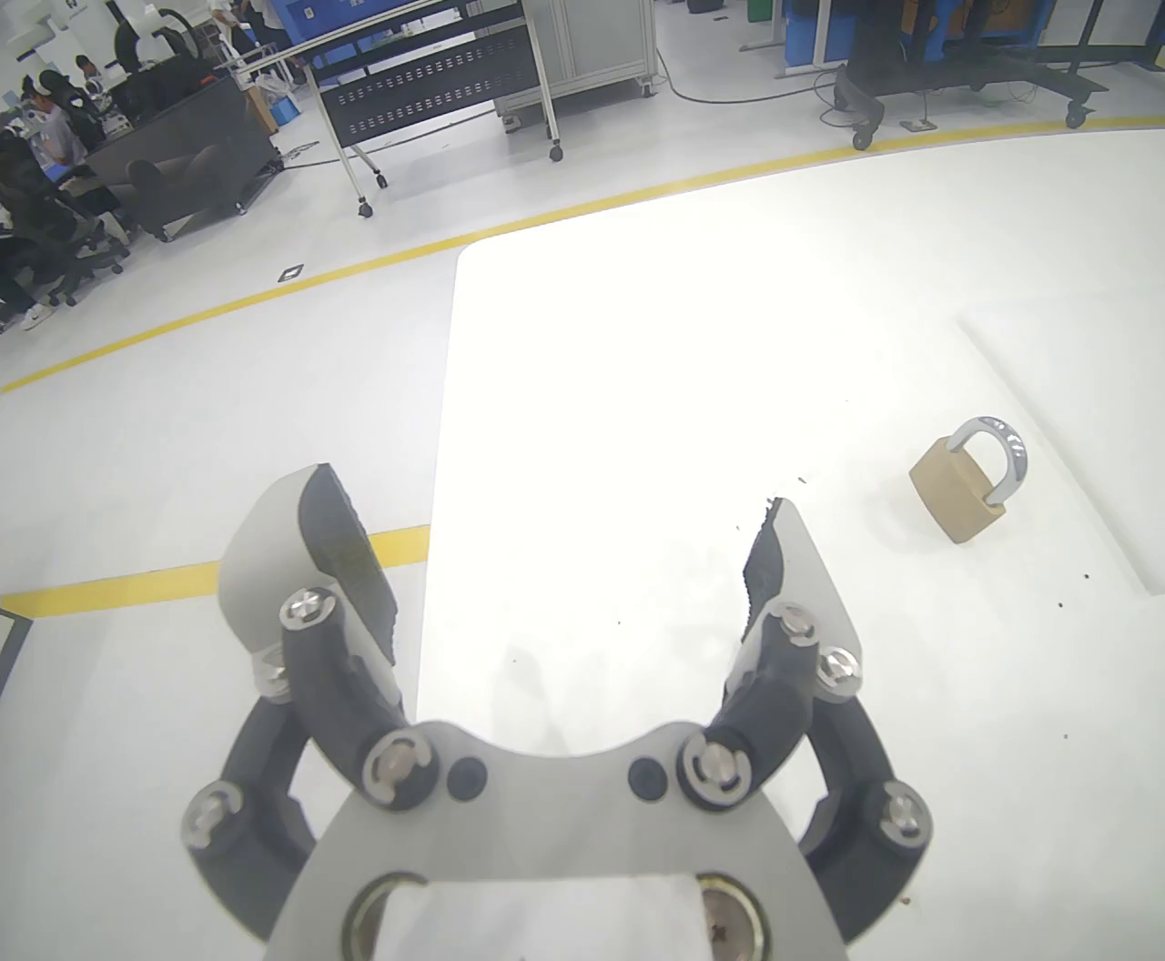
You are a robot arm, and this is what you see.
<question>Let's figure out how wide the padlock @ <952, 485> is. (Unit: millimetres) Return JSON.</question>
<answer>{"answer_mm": 42}</answer>
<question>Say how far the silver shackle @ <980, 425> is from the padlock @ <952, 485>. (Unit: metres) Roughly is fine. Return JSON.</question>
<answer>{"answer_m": 0.04}</answer>
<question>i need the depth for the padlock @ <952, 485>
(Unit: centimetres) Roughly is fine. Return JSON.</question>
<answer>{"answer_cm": 21}</answer>
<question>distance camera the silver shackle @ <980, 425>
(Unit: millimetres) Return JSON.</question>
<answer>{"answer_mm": 184}</answer>
